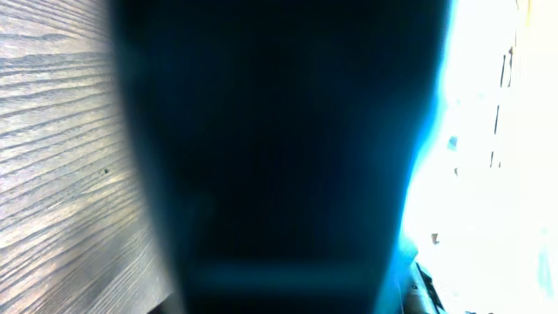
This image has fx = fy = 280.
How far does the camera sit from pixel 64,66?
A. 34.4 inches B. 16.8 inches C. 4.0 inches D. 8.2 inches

D

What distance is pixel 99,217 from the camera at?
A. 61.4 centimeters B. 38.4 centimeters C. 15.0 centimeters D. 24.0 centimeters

D

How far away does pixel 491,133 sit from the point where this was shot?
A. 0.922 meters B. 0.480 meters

A

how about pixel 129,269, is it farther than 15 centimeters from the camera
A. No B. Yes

B

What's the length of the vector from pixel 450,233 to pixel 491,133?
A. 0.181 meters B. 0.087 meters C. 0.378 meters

C

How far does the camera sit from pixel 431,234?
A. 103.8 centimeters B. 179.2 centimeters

A

